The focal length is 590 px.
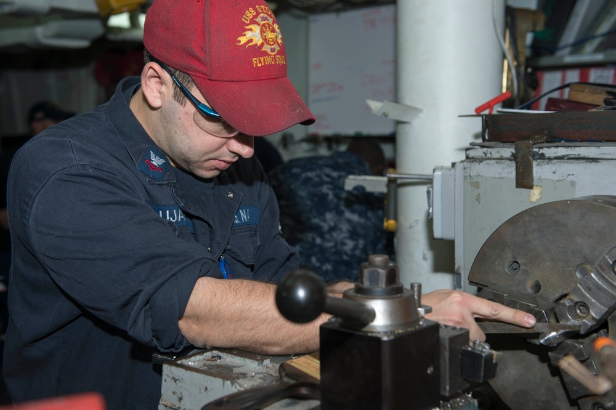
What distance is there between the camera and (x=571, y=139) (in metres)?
1.14

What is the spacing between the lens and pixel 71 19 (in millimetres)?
3590

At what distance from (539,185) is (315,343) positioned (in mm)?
529

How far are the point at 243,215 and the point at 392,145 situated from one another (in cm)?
248

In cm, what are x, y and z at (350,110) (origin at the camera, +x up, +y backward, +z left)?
(61, -376, -28)

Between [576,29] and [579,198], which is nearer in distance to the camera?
[579,198]

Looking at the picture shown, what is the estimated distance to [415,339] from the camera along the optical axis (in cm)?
66

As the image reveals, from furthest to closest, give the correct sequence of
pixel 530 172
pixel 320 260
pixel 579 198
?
pixel 320 260 → pixel 530 172 → pixel 579 198

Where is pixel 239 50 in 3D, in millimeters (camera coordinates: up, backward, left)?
(281, -1062, 123)

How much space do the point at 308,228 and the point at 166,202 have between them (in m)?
1.58

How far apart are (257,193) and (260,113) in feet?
1.35

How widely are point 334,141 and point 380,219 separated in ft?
4.52

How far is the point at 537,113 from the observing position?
1.21 metres

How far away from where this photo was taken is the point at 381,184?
1.99 meters

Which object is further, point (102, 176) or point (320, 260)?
point (320, 260)

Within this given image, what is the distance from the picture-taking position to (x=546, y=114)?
118cm

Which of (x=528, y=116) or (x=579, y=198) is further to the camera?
(x=528, y=116)

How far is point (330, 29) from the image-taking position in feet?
12.6

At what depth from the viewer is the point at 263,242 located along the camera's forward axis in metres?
1.46

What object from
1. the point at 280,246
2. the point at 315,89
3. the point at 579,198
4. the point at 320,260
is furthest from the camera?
the point at 315,89

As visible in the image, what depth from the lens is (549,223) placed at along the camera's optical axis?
0.89 m

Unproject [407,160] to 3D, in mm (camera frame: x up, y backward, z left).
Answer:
(142, -1895, -322)

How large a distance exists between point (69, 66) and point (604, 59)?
444cm
